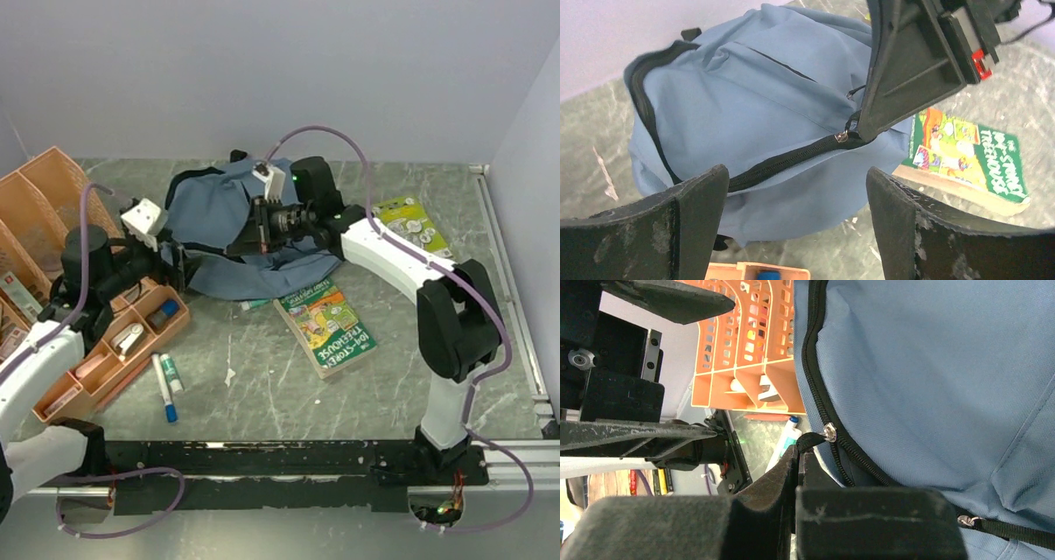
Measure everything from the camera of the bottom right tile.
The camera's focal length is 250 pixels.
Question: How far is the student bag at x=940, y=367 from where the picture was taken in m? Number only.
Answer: 0.198

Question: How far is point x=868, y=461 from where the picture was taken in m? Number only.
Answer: 0.168

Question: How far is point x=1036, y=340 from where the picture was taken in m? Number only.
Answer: 0.169

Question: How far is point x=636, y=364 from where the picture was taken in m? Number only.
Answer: 0.204

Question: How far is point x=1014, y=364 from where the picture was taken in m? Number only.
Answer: 0.177

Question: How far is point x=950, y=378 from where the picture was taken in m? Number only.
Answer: 0.196

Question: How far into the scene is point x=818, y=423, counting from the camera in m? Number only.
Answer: 0.173

